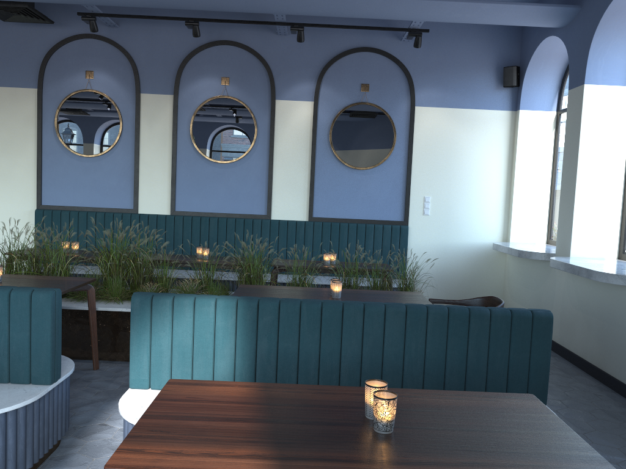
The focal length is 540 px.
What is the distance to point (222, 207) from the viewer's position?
701cm

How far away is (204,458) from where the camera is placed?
1523mm

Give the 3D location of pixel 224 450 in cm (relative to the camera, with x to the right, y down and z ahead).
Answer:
(-26, 63, 158)

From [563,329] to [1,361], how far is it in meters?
4.89

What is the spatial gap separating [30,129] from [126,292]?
3.28 m

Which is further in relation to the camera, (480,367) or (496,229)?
(496,229)

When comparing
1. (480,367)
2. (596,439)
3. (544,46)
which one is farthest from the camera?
(544,46)

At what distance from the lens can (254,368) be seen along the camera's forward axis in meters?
2.82

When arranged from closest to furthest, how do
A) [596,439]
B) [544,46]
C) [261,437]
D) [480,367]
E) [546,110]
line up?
[261,437] < [480,367] < [596,439] < [544,46] < [546,110]

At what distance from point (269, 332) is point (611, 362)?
3302 mm

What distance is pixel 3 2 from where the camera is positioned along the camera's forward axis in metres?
6.00

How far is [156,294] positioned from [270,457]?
150 centimetres

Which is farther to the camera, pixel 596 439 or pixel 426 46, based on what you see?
pixel 426 46

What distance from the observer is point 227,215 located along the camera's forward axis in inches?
275

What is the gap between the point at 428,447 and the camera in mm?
1655

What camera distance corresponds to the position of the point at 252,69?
6.88 metres

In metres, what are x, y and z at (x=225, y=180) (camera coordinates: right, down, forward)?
(-1.13, -0.70, 6.98)

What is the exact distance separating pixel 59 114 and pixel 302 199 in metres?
3.28

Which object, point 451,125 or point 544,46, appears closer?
point 544,46

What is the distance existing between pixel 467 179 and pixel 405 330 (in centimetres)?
462

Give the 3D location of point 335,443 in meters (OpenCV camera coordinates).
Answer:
(0.07, 0.64, 1.66)

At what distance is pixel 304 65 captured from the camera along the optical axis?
22.6 ft

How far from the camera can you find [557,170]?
6.80m
